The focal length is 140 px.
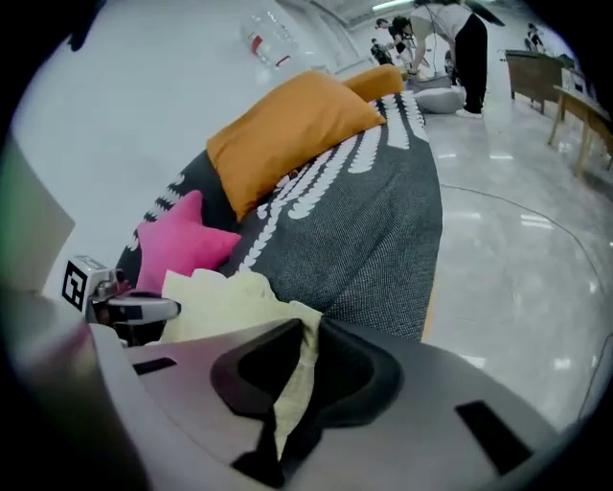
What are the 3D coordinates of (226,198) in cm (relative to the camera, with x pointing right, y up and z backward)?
(-28.4, 16.4, -45.2)

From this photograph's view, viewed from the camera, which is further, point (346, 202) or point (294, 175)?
point (294, 175)

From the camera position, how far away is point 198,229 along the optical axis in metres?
0.31

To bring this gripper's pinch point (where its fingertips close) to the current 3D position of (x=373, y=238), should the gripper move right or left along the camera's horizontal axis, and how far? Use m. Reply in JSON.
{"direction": "right", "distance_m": 0.077}

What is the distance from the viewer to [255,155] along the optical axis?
0.34 metres

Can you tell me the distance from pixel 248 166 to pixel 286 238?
10.92 inches

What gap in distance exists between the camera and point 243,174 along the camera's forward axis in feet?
1.19

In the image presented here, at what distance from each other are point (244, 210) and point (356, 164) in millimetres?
329

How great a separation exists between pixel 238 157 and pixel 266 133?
0.338 ft

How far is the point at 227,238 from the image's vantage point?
13.34 inches

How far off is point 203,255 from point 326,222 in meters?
0.30

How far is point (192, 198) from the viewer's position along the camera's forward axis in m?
0.36

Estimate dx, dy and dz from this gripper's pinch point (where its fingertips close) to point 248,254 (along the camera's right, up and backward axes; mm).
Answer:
(-111, 36, -168)

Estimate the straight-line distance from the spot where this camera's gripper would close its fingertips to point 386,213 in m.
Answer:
0.14

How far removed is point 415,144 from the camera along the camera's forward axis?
21.0cm

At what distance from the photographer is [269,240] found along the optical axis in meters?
0.25

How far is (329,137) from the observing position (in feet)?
1.05

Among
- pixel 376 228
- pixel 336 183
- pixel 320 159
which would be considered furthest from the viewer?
pixel 320 159

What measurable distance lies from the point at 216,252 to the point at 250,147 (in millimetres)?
294

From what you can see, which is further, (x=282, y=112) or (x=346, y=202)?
(x=282, y=112)

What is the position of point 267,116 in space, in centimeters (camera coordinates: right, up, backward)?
(-11.2, 35.7, -31.2)

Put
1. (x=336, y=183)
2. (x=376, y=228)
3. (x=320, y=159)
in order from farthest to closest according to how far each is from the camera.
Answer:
(x=320, y=159) > (x=336, y=183) > (x=376, y=228)

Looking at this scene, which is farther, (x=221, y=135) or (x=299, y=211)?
(x=221, y=135)

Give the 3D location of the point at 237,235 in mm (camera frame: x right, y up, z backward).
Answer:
(-187, 28, -358)

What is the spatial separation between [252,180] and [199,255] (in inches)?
9.40

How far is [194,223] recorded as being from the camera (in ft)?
1.04
